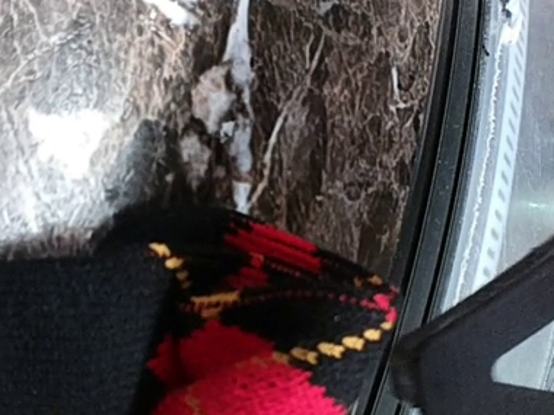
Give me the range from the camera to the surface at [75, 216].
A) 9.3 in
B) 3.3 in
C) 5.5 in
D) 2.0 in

B

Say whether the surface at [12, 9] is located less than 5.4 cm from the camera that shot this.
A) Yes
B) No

B

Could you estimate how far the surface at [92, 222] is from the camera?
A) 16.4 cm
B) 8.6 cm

B

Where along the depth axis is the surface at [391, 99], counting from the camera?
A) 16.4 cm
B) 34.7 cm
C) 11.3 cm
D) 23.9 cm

A

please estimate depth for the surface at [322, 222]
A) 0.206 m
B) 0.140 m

B

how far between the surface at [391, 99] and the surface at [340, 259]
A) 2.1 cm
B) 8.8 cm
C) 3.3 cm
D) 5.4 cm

B

